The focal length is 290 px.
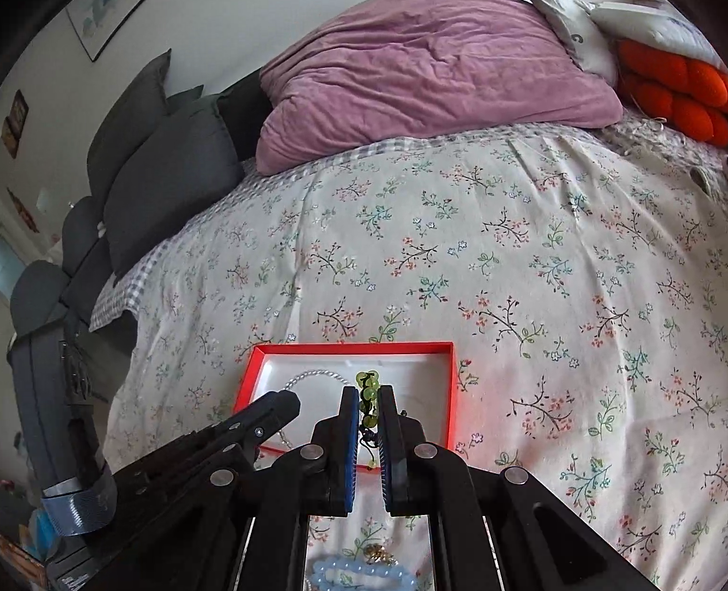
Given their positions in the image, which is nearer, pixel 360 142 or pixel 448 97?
pixel 448 97

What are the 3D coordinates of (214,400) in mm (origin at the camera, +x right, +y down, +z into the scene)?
(-179, 121, 298)

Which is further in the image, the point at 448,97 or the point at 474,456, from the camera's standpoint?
the point at 448,97

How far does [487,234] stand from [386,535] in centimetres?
30.7

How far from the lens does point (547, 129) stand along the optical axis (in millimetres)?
384

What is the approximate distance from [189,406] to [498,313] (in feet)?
1.223

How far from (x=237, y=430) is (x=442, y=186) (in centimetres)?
34.2

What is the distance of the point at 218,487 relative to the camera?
0.188ft

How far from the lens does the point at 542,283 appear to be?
24.5 centimetres

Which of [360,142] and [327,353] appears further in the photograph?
[360,142]

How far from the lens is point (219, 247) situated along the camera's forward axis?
47.5cm

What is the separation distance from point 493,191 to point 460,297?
153mm

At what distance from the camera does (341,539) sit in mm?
172

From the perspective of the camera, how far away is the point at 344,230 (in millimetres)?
367

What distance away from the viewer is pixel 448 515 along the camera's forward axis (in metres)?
0.048

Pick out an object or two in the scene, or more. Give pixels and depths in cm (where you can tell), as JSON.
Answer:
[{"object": "green bead bracelet", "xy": [368, 385]}, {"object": "red box", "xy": [454, 395], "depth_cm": 17.5}]

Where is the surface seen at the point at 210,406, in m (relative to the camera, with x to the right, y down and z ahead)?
(-0.183, 0.127, 0.294)

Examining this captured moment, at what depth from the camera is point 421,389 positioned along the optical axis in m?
0.199
